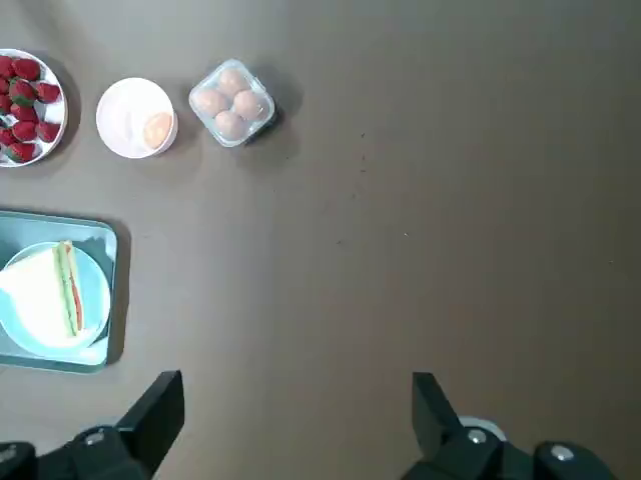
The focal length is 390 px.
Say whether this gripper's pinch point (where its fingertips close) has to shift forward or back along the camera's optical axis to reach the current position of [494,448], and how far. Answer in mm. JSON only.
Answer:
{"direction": "back", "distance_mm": 64}

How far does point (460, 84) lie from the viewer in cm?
59.2

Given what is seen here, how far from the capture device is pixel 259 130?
0.61 meters

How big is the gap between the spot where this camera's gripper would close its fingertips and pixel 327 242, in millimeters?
461

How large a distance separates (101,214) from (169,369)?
0.908ft

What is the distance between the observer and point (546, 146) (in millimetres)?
591

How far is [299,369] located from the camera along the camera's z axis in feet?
2.05

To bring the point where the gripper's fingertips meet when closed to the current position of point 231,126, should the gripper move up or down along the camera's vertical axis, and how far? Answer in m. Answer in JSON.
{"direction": "up", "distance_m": 0.221}

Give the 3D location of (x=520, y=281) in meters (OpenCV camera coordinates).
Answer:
(0.310, 0.062, 0.603)

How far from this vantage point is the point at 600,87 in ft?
1.92

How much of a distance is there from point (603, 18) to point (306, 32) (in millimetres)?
445

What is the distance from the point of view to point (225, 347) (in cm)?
62.9

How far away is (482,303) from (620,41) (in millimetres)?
445

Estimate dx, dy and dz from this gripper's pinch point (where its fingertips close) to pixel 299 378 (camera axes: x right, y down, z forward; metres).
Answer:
(-0.027, 0.167, 0.470)

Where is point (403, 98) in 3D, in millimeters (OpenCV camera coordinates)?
(126, -222, 597)

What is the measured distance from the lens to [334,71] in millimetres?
599

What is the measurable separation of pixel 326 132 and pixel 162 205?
0.29m

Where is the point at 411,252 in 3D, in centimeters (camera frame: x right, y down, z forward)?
(14.0, 1.7, 60.8)

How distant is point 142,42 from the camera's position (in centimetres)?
61.0

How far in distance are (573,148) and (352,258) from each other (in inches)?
14.92

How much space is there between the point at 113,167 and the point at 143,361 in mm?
321

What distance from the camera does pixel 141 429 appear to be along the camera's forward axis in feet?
0.35
